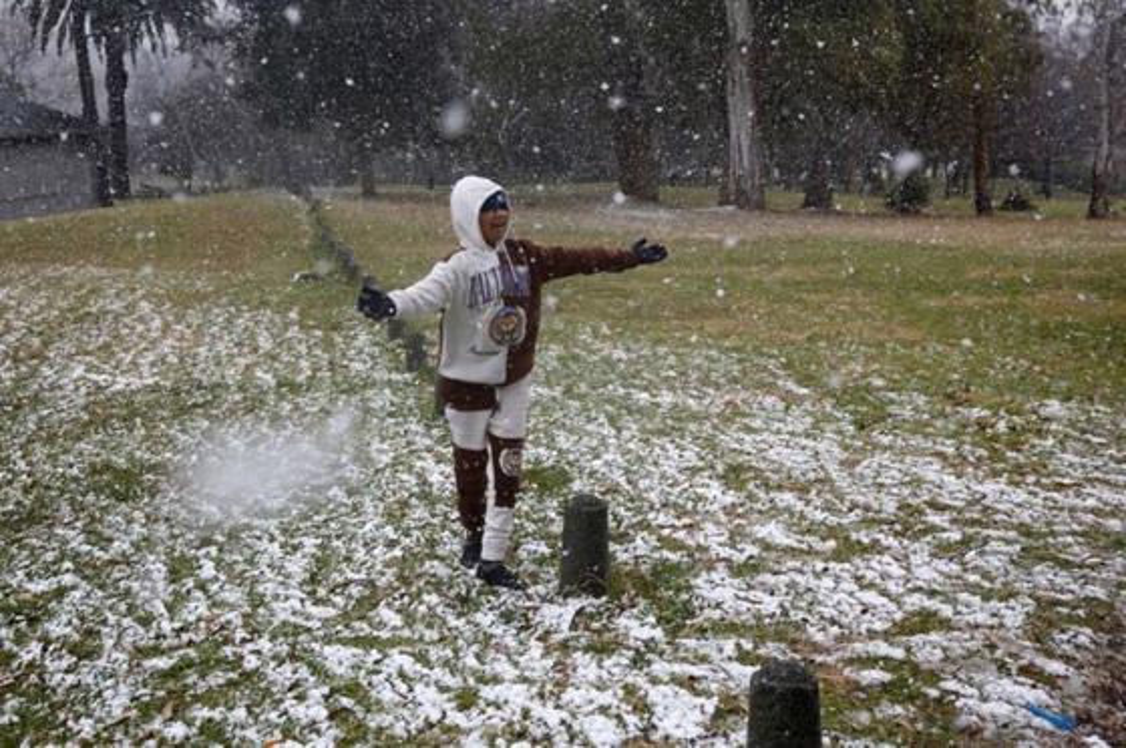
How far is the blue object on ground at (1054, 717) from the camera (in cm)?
370.5
